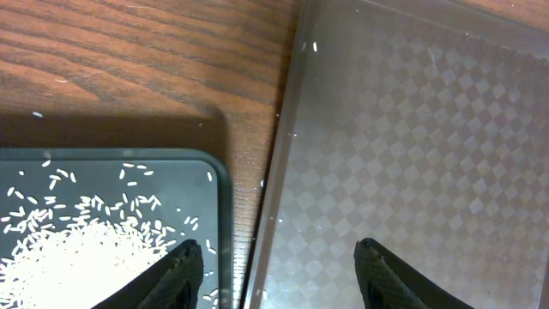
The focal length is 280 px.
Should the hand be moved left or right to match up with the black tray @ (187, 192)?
left

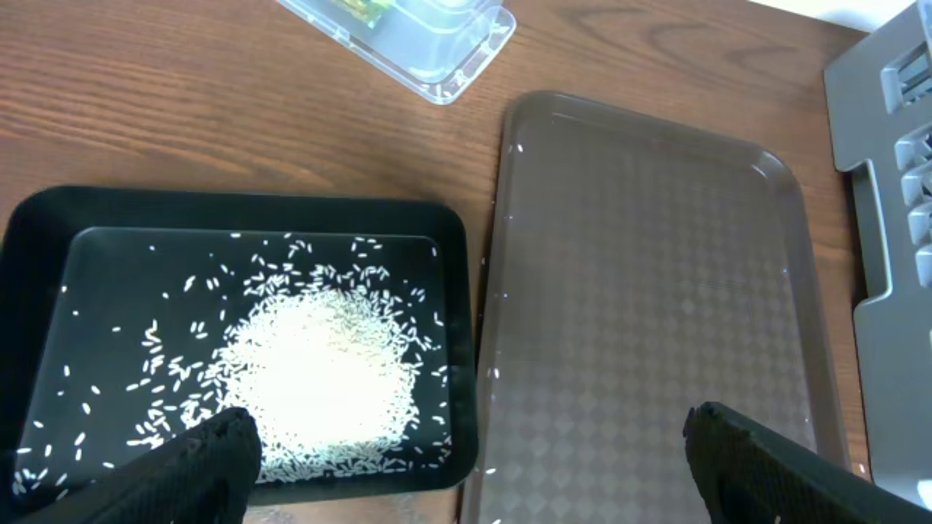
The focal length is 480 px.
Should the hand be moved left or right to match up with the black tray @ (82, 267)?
left

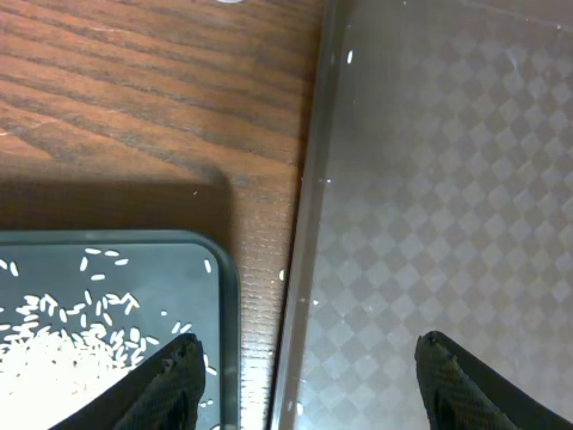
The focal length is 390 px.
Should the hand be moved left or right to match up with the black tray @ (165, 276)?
left

